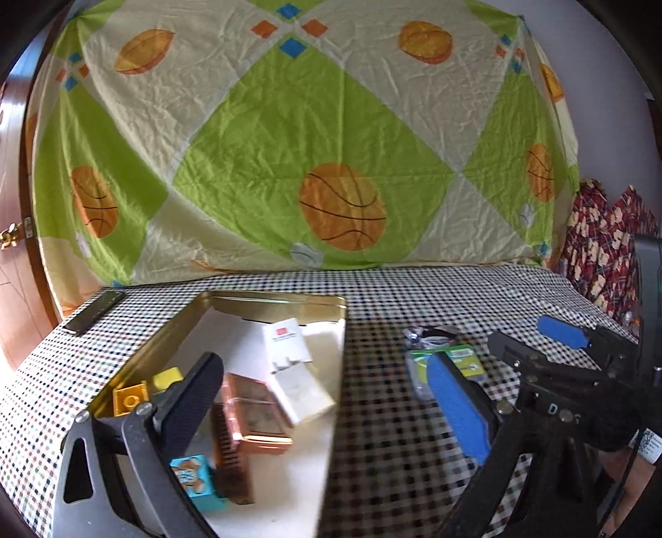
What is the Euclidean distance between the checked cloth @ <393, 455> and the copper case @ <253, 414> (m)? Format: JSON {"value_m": 0.112}
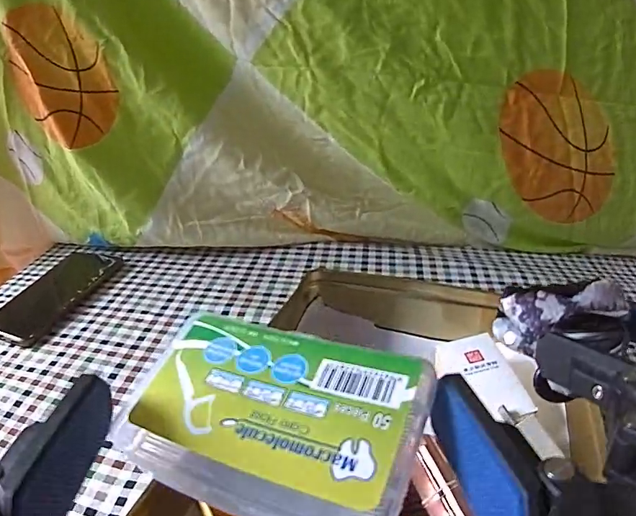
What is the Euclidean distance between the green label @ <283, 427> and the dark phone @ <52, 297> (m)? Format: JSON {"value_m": 0.350}
